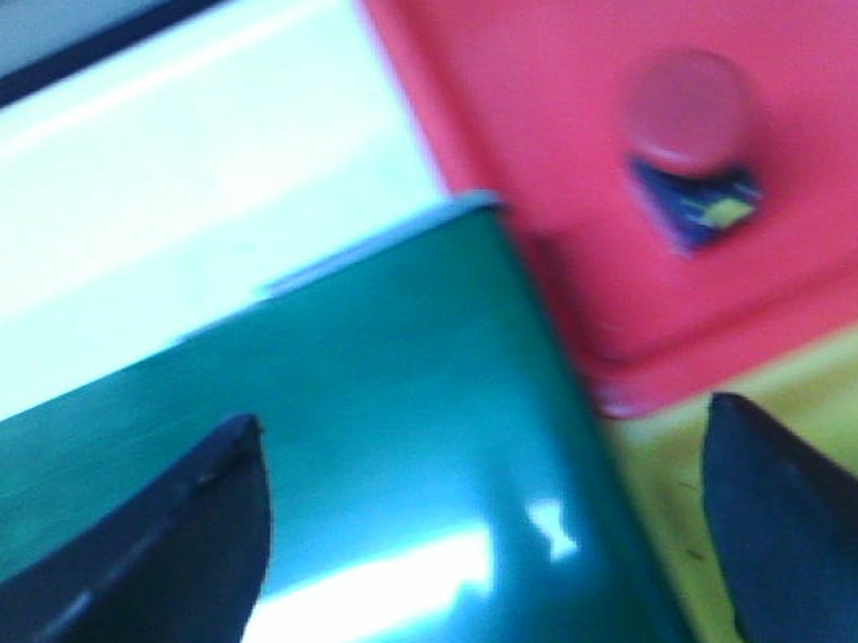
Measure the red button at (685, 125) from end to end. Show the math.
True span ≈ 3.6 cm
Endpoints: (663, 171), (720, 56)
Apparent span = √((720 − 663)² + (171 − 56)²) = 128 px
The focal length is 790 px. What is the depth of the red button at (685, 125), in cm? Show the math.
Distance = focal length × true span / apparent span = 790 × 3.6 / 128 = 22.2 cm
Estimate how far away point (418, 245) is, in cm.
23.8
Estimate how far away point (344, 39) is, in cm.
35.2
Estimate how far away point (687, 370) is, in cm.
25.0
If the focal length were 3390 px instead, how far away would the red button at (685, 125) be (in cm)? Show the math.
Distance = focal length × true span / apparent span = 3390 × 3.6 / 128 = 95.3 cm
